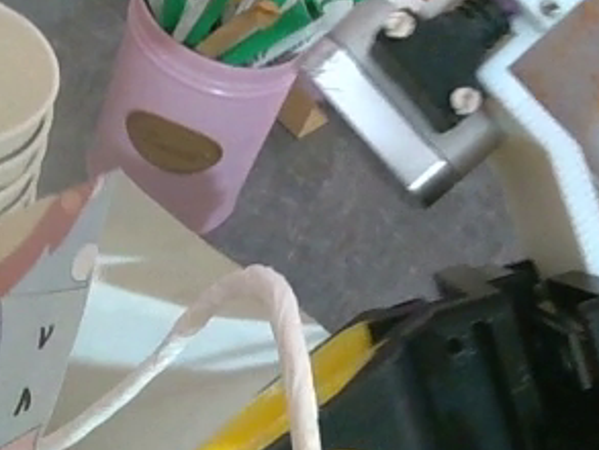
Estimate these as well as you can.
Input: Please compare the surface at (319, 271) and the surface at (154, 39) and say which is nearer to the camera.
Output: Of the surface at (319, 271) and the surface at (154, 39), the camera is closer to the surface at (154, 39).
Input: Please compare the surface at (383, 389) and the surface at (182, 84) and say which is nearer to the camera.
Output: Of the surface at (383, 389) and the surface at (182, 84), the camera is closer to the surface at (383, 389).
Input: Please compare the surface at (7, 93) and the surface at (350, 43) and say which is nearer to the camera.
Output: Of the surface at (7, 93) and the surface at (350, 43), the camera is closer to the surface at (350, 43).
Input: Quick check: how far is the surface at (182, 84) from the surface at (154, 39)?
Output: The segment joining the surface at (182, 84) and the surface at (154, 39) has a length of 28 mm.
